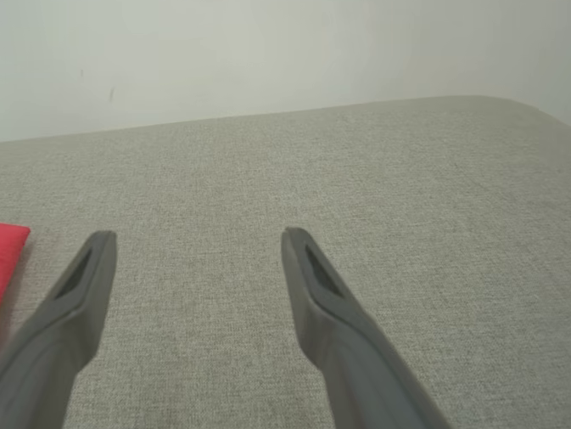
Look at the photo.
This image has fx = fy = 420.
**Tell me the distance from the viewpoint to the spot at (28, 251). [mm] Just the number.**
240

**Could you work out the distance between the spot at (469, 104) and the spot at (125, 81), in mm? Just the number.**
423

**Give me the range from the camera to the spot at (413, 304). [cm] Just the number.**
22

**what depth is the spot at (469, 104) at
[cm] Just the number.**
48

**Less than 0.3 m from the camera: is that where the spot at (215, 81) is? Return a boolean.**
false

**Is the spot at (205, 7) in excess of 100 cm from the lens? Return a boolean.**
false

